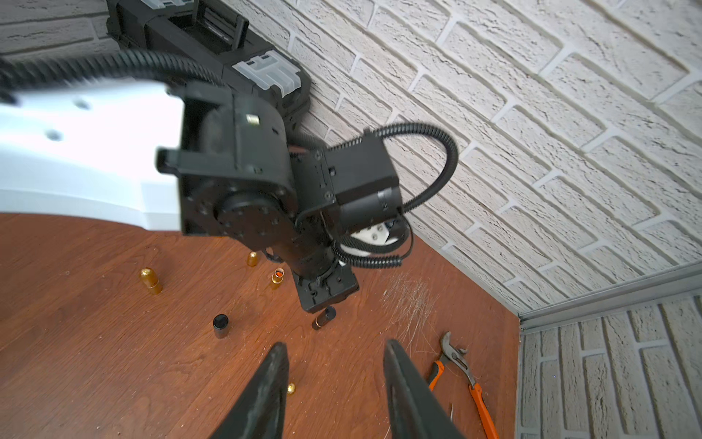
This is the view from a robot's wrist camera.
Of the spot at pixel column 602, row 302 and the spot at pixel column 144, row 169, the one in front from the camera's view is the spot at pixel column 144, row 169.
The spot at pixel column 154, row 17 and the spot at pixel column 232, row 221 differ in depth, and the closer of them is the spot at pixel column 232, row 221.
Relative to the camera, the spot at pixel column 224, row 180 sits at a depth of 130 millimeters.
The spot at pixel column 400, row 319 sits 527 millimeters from the camera.
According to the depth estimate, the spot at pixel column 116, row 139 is 111 millimeters from the camera.
